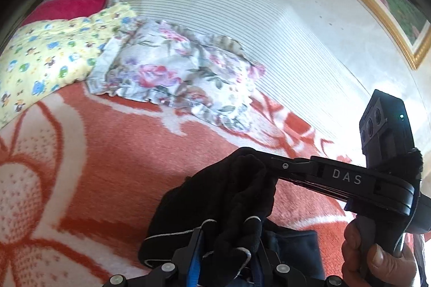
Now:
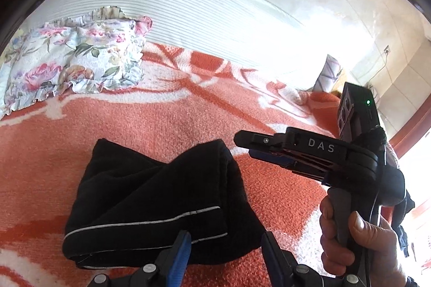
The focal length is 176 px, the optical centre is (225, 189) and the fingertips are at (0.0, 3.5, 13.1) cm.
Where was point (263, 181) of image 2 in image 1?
[326, 244]
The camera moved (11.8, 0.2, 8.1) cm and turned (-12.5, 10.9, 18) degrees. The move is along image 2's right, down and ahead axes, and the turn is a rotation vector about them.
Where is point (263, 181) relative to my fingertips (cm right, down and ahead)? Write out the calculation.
Match in image 1: (326, 244)
Lens distortion: too large to triangulate
Estimated depth ≈ 29.5 cm
Right of the camera = (x − centre x) × depth / focal length = (263 − 225) × 29.5 / 176 = 6.4 cm
Down from the camera = (y − centre y) × depth / focal length = (181 − 189) × 29.5 / 176 = -1.3 cm
From the fingertips = (right, down, depth) − fingertips = (6.4, -1.3, 29.5) − (0.0, 3.5, 13.1) = (6.4, -4.8, 16.4) cm
Between the fingers? no
